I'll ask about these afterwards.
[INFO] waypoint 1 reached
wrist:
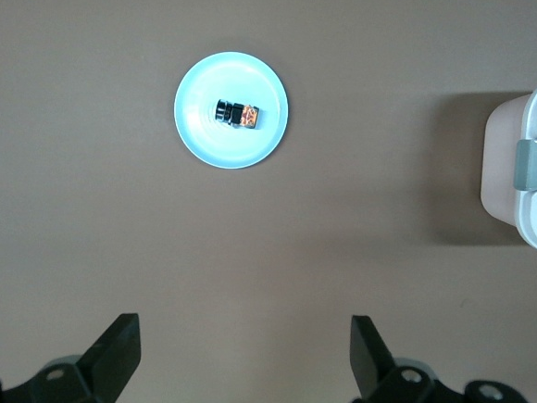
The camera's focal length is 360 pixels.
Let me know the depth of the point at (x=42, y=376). 104 mm
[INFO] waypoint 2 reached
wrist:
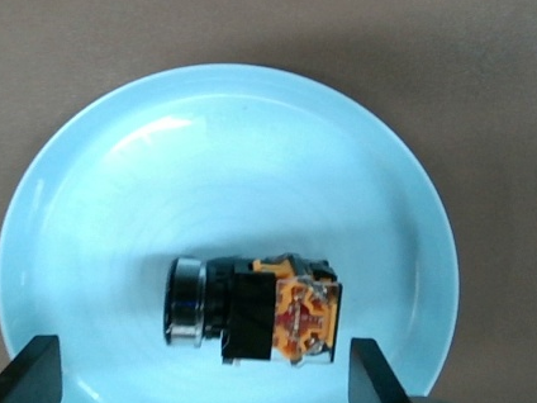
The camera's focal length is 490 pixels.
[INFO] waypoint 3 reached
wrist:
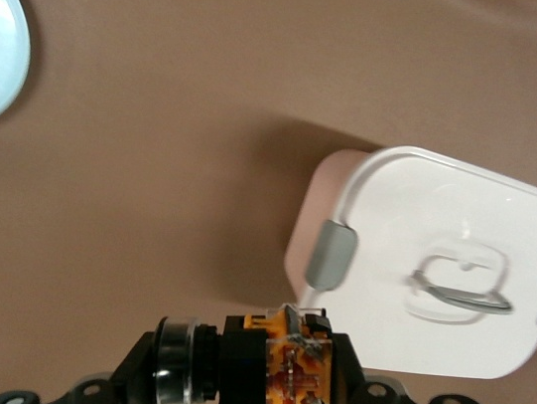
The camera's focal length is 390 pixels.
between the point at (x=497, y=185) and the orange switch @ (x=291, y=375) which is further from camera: The point at (x=497, y=185)
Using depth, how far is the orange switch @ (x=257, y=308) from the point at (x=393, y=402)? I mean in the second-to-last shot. 74 mm
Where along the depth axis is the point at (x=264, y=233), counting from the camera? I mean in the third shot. 502 mm
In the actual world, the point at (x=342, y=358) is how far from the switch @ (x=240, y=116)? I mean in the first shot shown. 468 mm
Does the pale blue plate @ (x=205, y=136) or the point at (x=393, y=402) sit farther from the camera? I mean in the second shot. The pale blue plate @ (x=205, y=136)
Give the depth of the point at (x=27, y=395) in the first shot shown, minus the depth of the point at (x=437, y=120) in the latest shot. -414 mm
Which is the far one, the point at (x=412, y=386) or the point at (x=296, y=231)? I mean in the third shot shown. The point at (x=412, y=386)
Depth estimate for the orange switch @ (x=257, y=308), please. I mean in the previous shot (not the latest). 186 mm
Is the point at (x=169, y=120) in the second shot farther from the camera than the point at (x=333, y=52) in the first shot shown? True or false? False
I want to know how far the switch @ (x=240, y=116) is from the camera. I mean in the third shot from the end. 570 mm
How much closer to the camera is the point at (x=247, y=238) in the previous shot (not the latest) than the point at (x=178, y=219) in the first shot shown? 421 mm
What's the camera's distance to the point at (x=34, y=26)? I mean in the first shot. 584 mm
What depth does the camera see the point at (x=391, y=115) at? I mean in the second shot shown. 203 mm
